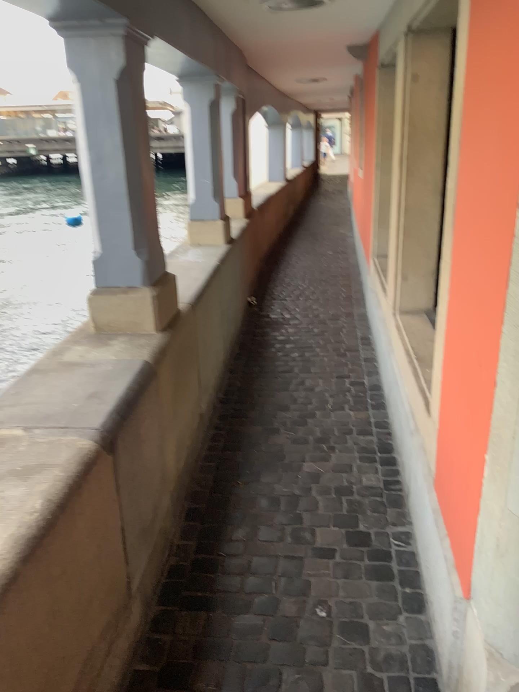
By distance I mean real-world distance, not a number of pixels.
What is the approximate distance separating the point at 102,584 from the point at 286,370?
233cm

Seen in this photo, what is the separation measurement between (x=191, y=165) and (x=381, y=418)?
2.18 metres

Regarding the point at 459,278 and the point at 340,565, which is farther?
the point at 340,565

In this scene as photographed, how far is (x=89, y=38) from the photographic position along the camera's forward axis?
1983 millimetres

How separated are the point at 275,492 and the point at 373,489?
1.37 ft

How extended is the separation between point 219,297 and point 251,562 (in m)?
1.97

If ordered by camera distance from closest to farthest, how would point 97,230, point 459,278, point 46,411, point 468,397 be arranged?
point 468,397, point 459,278, point 46,411, point 97,230

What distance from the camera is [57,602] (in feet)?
4.10

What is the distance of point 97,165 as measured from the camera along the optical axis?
84.2 inches

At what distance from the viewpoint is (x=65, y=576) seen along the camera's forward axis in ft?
4.24

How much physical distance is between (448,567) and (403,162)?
208cm

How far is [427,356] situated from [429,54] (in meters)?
1.41

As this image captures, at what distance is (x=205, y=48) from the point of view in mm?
3125

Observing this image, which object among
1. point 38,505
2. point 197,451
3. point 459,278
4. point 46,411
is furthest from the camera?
point 197,451

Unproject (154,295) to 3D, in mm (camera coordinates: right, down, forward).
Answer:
(-424, -178, 2334)

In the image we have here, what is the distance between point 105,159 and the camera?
212cm

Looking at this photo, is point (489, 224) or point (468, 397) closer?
point (489, 224)

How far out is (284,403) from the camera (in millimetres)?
3305

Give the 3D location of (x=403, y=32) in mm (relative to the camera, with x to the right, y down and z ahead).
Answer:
(702, -1488, 2789)

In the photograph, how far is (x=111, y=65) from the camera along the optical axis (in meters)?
2.02

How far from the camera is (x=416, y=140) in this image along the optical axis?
2.84 m

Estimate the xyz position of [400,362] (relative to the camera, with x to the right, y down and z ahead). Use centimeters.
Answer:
(67, 11, 271)

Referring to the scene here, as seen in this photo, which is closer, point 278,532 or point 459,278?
point 459,278
